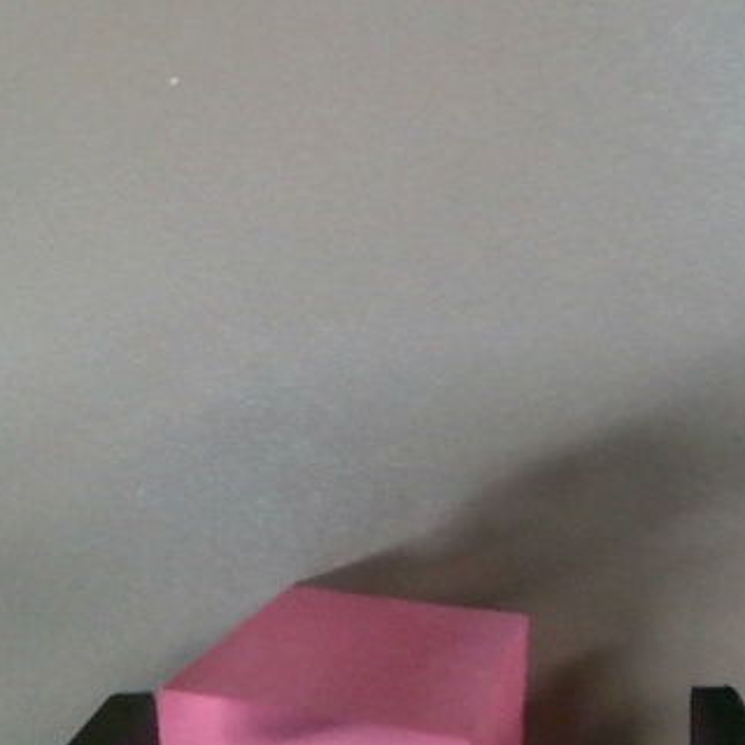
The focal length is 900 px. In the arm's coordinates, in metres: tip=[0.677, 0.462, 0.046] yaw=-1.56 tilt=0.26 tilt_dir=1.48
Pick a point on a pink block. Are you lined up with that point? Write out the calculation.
Pink block: pixel (345, 736)
Going straight down, the gripper lands at: (428, 701)
Offset right in the image ~ -0.010 m
Offset up in the image ~ -0.002 m
Image right, in the arm's axes = (cos(yaw), sin(yaw)) = (cos(-1.56), sin(-1.56)) = (0.011, -1.000)
Image up, in the arm's axes = (-sin(yaw), cos(yaw)) = (1.000, 0.011)
Move = offset right * image right + offset up * image up = -0.010 * (0.011, -1.000) + (-0.002) * (1.000, 0.011) = (-0.002, 0.010) m
Goal = tip + move = (0.677, 0.462) + (-0.002, 0.010) = (0.675, 0.472) m
Length of the move = sqrt((-0.002)**2 + 0.010**2) = 0.010 m
Lined up (within 0.02 m)? 0.010 < 0.02, so yes
